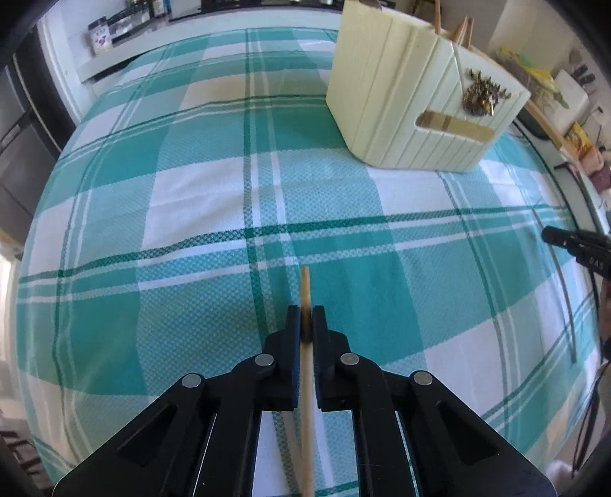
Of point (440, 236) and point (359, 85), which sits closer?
point (359, 85)

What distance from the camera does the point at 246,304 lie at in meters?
0.131

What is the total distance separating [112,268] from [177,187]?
79 mm

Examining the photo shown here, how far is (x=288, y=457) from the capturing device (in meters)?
0.097

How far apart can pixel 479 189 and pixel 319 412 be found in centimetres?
25.4

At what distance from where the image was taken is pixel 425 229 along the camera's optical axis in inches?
6.46

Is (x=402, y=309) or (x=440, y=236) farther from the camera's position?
(x=440, y=236)

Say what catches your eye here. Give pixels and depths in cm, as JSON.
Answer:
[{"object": "wooden chopstick", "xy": [305, 291], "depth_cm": 12.9}, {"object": "cream ribbed utensil holder", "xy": [412, 103], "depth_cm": 12.0}]

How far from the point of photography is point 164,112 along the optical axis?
0.198 meters

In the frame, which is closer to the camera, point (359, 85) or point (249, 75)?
point (359, 85)

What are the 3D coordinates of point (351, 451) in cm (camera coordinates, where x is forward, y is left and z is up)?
(10.0, -2.8, -11.6)

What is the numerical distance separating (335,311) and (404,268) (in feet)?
0.188

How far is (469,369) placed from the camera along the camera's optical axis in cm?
12.3

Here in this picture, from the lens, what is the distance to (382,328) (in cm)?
13.3

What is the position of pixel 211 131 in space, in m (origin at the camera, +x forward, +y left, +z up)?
(0.185, 0.084, 0.111)

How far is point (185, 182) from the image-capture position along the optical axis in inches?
6.28

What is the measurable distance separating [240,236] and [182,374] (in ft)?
0.303

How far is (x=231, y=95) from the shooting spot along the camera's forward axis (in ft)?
0.699
